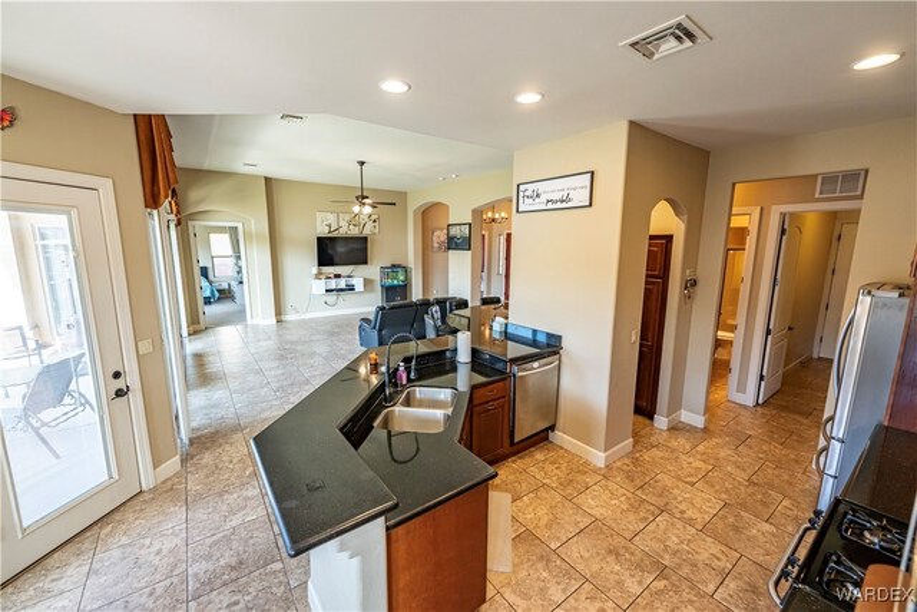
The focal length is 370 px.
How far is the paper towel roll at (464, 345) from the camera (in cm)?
325.0
